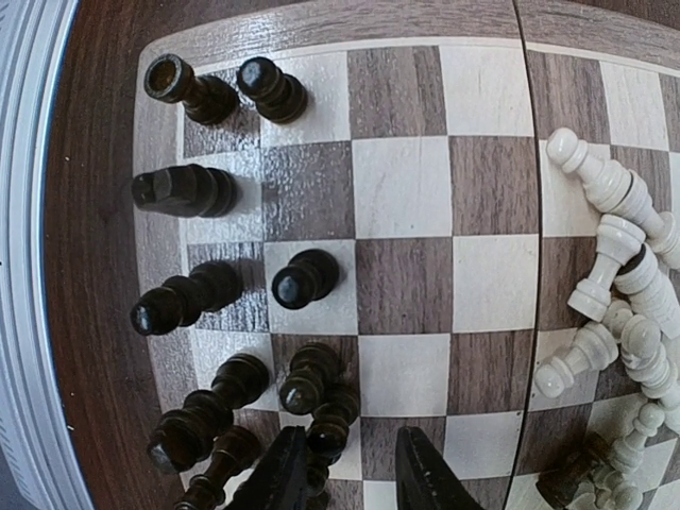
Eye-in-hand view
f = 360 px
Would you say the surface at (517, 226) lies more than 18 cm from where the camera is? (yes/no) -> no
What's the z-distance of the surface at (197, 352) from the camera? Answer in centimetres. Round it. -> I'd say 12 cm.
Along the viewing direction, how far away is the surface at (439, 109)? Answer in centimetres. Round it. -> 10 cm or so.
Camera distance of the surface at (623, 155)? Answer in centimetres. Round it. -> Roughly 9 cm from the viewpoint.
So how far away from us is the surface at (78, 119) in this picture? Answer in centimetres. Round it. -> Depth: 15 cm.
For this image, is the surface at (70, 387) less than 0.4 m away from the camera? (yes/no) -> yes
